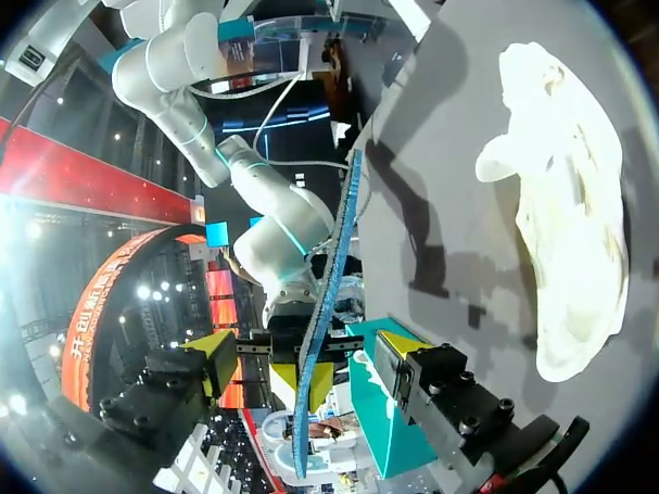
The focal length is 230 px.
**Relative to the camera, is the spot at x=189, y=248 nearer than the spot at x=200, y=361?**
No.

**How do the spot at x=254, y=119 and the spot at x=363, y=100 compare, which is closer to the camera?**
It's the spot at x=254, y=119.

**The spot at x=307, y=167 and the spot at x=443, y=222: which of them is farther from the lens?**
The spot at x=307, y=167, it's more distant.

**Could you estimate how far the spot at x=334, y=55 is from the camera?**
Maybe 270cm.

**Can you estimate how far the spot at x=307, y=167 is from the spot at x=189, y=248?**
It's about 582cm.

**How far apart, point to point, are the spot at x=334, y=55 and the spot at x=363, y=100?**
Roughly 130cm.

